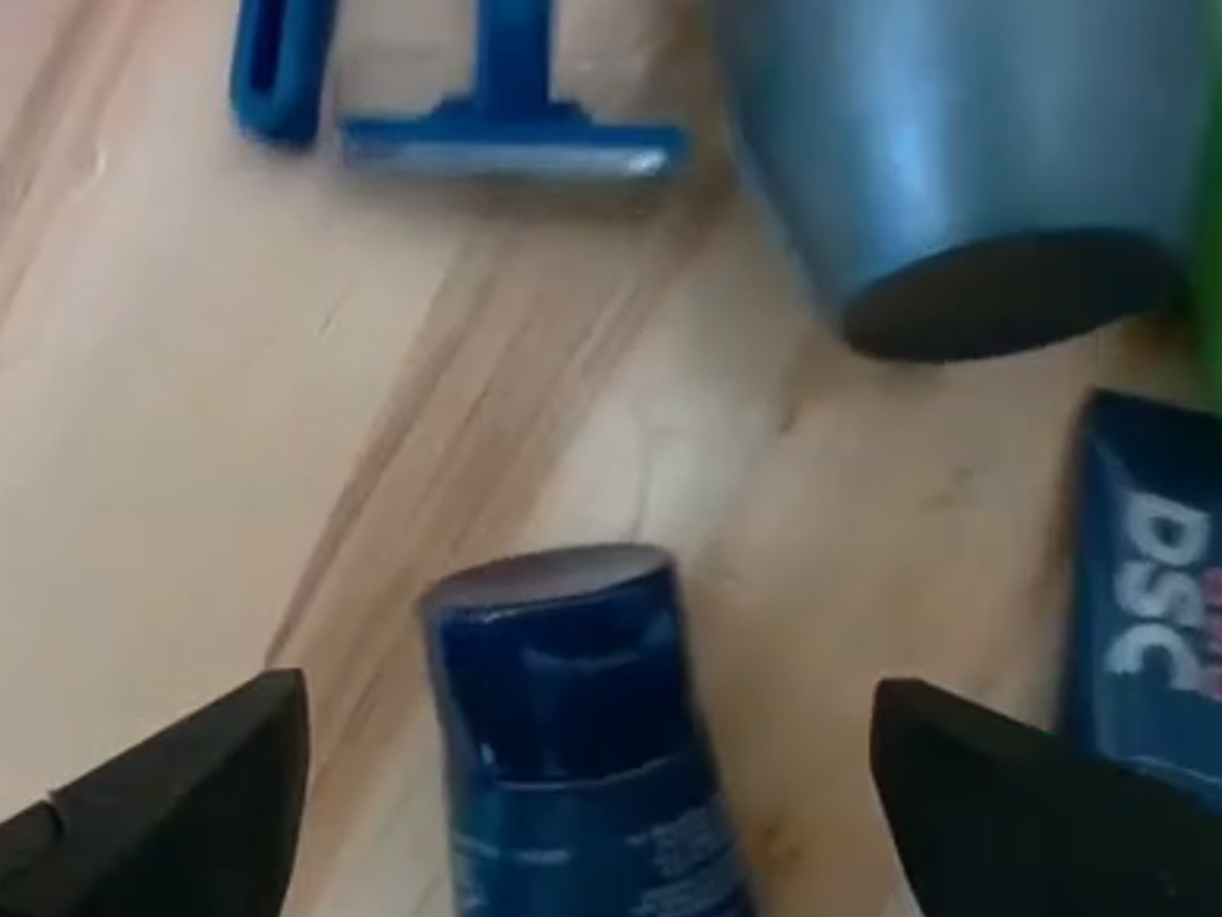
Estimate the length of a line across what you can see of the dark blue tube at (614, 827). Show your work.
Physical size ≈ 3.1 cm
Opposite edges: (451, 844), (730, 816)
Size in the image = √((730 − 451)² + (844 − 816)²) = 280 px
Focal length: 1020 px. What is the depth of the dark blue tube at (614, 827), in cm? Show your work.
Depth = focal length × physical size ÷ size in the image = 1020 × 3.1 ÷ 280 = 11.3 cm
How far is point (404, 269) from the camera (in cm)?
12.6
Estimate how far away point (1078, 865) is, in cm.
7.4
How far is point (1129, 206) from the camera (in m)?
0.09
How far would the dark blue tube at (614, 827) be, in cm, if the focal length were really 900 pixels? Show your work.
Depth = focal length × physical size ÷ size in the image = 900 × 3.1 ÷ 280 = 10.0 cm
